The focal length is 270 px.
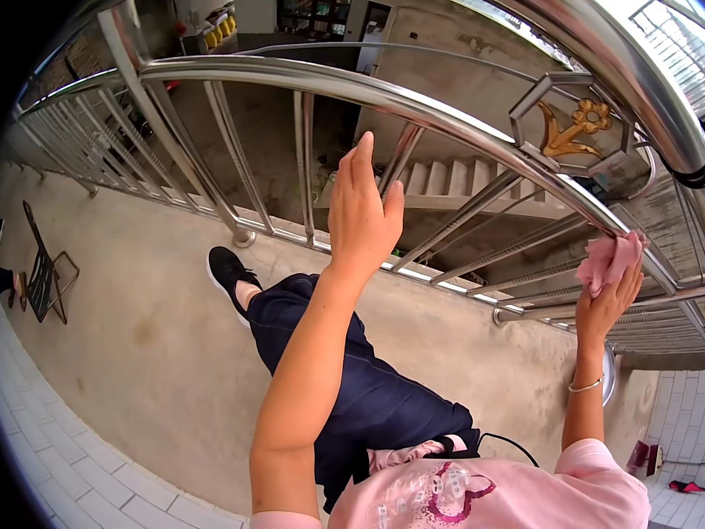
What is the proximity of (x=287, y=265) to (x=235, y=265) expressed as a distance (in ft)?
0.859

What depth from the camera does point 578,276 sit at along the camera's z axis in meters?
0.298

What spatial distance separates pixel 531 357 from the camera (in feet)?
3.093

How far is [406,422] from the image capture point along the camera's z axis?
0.337m

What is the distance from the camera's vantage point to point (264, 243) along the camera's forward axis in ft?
3.091

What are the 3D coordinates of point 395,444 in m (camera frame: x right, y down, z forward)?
(0.059, 0.281, 0.354)

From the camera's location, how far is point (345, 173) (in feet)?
0.901

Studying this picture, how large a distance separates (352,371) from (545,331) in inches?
43.28

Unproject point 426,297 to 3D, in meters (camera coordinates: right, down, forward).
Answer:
(0.263, 0.119, 0.940)

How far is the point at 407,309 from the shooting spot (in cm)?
92.4

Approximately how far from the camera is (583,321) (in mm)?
282

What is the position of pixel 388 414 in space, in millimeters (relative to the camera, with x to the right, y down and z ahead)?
(42, 199, 320)

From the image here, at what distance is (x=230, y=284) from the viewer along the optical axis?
60.5 centimetres

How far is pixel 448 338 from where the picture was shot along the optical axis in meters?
0.919

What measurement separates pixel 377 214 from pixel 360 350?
0.758 ft

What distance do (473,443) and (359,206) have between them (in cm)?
46.5
